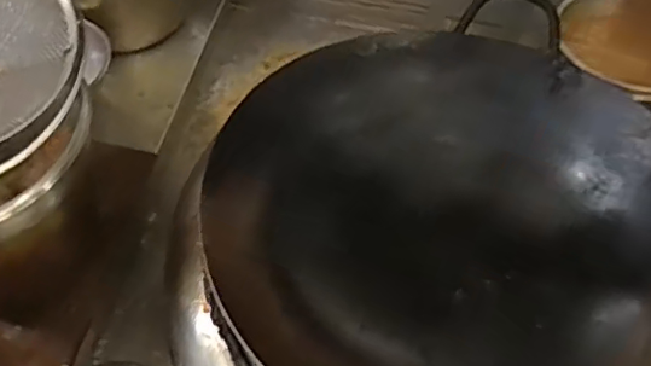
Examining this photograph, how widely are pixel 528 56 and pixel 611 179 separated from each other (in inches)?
5.43

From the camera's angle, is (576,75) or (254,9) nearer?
(576,75)

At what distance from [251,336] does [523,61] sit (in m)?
0.383

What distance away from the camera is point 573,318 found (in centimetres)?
62.1

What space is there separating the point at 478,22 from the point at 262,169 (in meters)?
0.437

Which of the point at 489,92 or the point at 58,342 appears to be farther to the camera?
the point at 489,92

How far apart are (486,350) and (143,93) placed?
0.489 metres

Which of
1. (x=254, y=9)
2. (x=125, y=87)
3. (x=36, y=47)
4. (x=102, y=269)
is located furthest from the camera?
(x=254, y=9)

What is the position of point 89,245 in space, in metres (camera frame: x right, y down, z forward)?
(-0.264, 0.070, 0.735)

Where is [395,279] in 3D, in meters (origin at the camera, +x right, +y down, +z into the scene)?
(0.062, 0.090, 0.656)

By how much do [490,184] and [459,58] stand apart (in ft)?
0.419

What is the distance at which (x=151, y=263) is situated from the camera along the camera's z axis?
2.529ft

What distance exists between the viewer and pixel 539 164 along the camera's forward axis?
0.694 metres

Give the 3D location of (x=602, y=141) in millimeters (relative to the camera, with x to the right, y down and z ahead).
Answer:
(251, -38, 680)

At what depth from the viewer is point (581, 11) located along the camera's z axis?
0.847 meters

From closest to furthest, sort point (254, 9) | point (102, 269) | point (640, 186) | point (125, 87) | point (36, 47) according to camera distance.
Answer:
point (36, 47) < point (640, 186) < point (102, 269) < point (125, 87) < point (254, 9)

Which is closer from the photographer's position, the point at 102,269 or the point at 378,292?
the point at 378,292

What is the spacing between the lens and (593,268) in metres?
0.652

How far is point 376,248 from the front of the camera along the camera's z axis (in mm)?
673

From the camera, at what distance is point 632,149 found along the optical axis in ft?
2.194

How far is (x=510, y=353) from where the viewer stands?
60.7 centimetres

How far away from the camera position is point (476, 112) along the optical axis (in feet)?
2.322

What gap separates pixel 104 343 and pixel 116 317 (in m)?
0.036
